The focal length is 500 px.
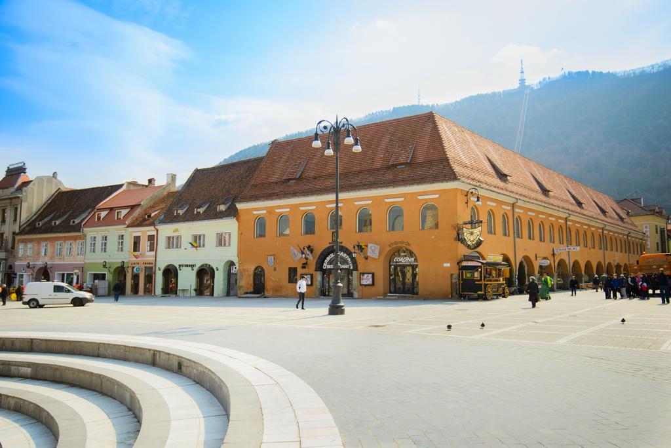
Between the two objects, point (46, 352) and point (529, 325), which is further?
point (529, 325)

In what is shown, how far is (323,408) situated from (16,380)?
8.66 metres

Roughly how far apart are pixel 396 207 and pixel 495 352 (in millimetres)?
25033

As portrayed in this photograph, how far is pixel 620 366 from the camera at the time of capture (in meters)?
9.12

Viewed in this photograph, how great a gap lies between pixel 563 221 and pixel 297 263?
89.8 feet

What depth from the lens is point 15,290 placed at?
4484 centimetres

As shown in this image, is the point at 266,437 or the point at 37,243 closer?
the point at 266,437

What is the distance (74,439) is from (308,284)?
31.6m

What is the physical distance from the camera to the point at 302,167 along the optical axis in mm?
42594

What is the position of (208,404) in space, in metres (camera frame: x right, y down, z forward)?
(-1.87, 2.66, 7.43)

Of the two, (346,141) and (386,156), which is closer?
(346,141)

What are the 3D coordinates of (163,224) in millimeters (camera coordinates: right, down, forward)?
(-16491, 94, 48406)

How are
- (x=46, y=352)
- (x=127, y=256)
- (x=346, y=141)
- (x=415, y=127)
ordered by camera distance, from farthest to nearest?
(x=127, y=256) → (x=415, y=127) → (x=346, y=141) → (x=46, y=352)

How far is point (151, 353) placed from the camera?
34.8 feet

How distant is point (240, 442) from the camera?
15.6ft

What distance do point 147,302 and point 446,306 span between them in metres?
20.5

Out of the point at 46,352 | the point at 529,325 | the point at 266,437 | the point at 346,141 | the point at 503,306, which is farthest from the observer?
the point at 503,306

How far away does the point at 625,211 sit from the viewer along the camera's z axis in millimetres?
76250

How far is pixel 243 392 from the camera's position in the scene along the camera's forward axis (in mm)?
6707

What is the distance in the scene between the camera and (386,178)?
118 ft

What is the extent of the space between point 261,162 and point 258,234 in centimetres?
900

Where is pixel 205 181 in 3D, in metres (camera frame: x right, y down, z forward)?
(-13.28, -4.32, 51.56)

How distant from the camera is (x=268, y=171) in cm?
4475
